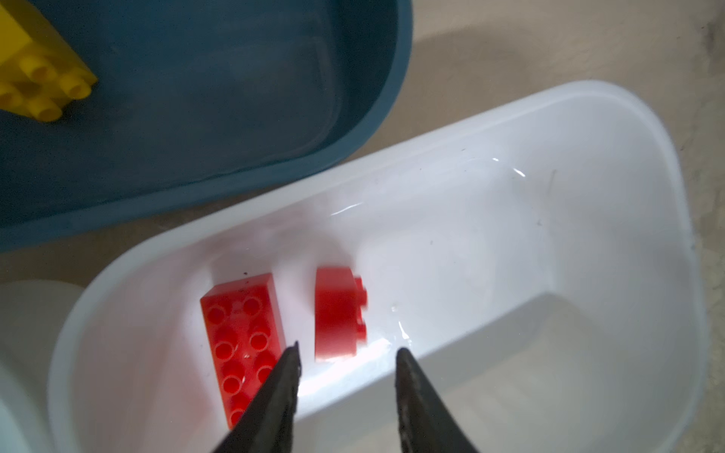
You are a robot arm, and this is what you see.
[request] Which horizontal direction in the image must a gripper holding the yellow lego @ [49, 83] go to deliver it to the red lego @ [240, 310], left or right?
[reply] right
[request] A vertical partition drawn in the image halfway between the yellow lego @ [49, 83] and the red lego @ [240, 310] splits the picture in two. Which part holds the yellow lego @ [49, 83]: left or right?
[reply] left
